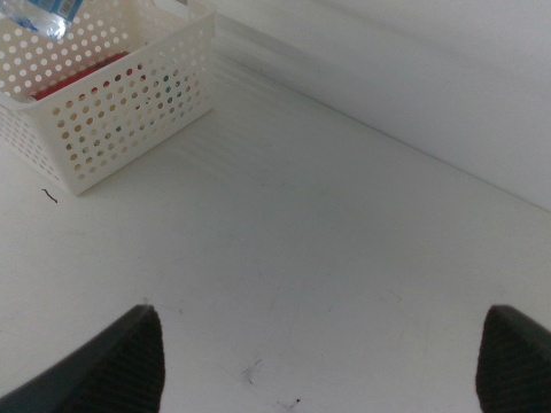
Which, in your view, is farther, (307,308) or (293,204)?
(293,204)

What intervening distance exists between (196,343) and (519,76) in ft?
1.39

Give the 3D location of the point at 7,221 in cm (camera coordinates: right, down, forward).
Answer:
(-30.9, 1.8, 61.4)

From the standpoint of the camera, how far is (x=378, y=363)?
0.49 m

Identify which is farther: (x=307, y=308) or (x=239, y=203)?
(x=239, y=203)

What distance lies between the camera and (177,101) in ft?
2.21

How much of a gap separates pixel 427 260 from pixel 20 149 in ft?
1.63

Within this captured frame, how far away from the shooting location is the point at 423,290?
1.800ft

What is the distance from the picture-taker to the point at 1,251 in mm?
585

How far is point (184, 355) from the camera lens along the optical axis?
19.70 inches

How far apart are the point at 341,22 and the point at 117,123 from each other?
299 millimetres

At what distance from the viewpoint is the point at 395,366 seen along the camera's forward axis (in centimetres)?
49.1

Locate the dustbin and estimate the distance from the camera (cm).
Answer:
(99,109), 57.7 cm

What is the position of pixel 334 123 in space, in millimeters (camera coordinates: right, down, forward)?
(85, -119, 741)

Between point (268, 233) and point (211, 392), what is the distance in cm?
19.4

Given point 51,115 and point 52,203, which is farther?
point 52,203

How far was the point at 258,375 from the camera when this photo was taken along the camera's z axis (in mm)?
486

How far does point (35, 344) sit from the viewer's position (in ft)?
1.68
